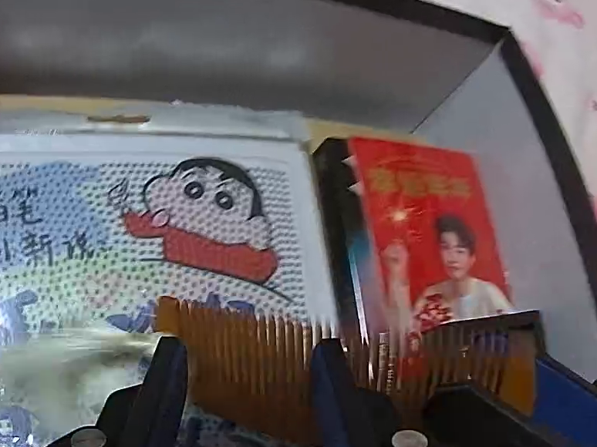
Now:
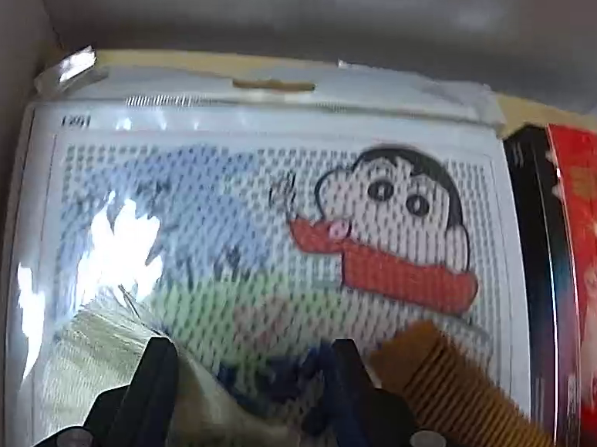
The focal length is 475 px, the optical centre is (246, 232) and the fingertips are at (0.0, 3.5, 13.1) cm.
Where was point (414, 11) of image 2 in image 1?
[233, 59]
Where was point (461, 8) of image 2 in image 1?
[271, 54]
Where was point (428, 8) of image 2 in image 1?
[245, 55]
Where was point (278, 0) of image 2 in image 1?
[128, 55]
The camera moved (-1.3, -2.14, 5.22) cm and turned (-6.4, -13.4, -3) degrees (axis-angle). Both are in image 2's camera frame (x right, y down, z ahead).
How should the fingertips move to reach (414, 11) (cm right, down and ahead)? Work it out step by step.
Same point in image 1: (233, 59)
Lens distortion: too large to triangulate
Estimated depth ≈ 20.2 cm
Right of the camera ≈ 8.2 cm
Down from the camera ≈ -10.7 cm
From the fingertips = (right, down, depth) - fingertips = (8.2, -10.7, 20.2) - (0.0, 3.5, 13.1) = (8.2, -14.2, 7.1) cm
If I closed now, would that point be between the fingertips? no
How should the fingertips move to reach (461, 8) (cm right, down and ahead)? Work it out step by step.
Same point in image 1: (271, 54)
Lens distortion: too large to triangulate
Estimated depth ≈ 19.8 cm
Right of the camera ≈ 10.6 cm
Down from the camera ≈ -11.0 cm
From the fingertips = (right, down, depth) - fingertips = (10.6, -11.0, 19.8) - (0.0, 3.5, 13.1) = (10.6, -14.5, 6.7) cm
If I closed now, would that point be between the fingertips? no
